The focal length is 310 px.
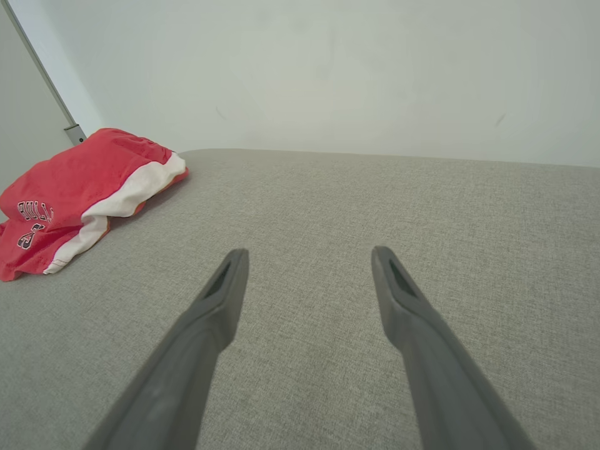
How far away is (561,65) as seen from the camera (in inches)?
14.87

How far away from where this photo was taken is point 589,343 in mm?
136

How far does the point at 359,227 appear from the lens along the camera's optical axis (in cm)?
25.6

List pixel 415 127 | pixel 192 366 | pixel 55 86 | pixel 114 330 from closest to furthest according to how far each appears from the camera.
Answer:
pixel 192 366 < pixel 114 330 < pixel 415 127 < pixel 55 86

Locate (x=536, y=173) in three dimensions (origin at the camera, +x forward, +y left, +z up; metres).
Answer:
(0.277, -0.226, 0.050)

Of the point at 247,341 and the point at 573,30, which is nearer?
the point at 247,341

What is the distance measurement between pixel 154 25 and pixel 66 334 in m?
0.720

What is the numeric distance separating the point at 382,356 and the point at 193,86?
2.515ft

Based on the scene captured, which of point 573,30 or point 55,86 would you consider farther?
point 55,86

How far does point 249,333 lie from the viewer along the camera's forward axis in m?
0.198

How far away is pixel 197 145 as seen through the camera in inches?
33.43

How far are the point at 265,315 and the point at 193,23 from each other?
687 mm

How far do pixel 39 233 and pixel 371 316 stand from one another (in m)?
0.378

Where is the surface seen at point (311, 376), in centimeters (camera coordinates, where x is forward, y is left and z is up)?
(16.4, -0.7, -8.4)

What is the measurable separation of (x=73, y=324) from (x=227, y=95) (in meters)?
0.585

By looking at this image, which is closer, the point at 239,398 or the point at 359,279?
the point at 239,398

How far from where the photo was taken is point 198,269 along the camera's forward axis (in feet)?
0.870

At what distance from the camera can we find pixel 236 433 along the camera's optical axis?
153 millimetres

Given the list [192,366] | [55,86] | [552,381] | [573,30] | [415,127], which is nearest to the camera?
[192,366]

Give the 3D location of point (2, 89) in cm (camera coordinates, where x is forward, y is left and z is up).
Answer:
(83.5, 76.7, 34.9)

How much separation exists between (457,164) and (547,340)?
0.748 ft

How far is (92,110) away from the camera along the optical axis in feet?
3.361

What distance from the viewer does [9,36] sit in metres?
0.838
